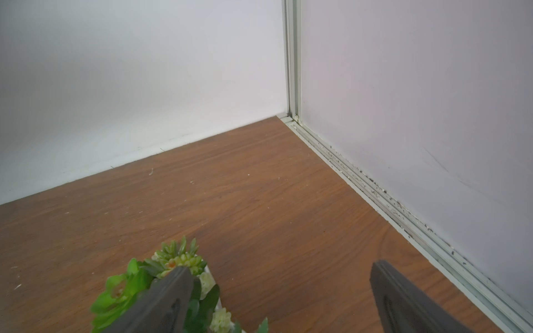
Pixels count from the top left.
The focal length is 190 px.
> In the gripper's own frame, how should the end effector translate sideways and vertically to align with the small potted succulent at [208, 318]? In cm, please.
Go 4.8 cm left and 6.7 cm down.
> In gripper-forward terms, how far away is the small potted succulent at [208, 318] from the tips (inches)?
Approximately 0.5 in.
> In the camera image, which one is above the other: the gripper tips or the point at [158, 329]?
In the camera image, the gripper tips are above the point at [158, 329].
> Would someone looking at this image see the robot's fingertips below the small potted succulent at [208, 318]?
No.
